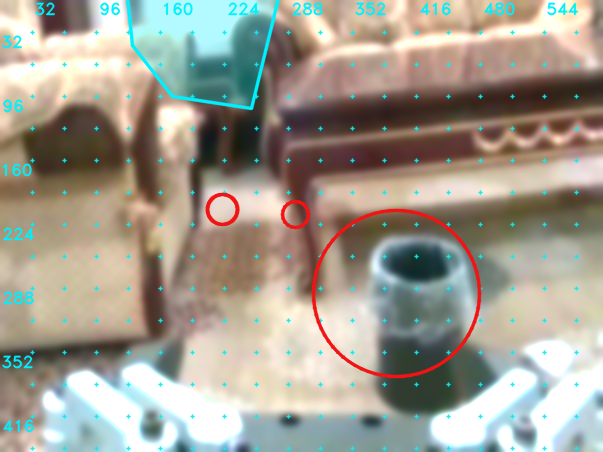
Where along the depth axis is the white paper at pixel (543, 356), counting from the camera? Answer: The range from the camera to the white paper at pixel (543, 356) is 4.7 ft.
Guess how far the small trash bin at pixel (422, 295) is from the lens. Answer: The camera depth at the small trash bin at pixel (422, 295) is 4.1 ft.
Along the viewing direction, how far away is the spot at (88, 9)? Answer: The estimated depth of the spot at (88, 9) from the camera is 11.4 ft.
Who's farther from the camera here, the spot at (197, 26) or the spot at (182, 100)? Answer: Of the spot at (197, 26) and the spot at (182, 100), the one farther from the camera is the spot at (197, 26).
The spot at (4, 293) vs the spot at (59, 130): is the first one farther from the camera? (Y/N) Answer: Y
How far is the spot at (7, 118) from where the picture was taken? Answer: Looking through the camera, the spot at (7, 118) is about 4.4 ft away.
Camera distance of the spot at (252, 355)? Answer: From the lens, the spot at (252, 355) is about 5.3 ft away.
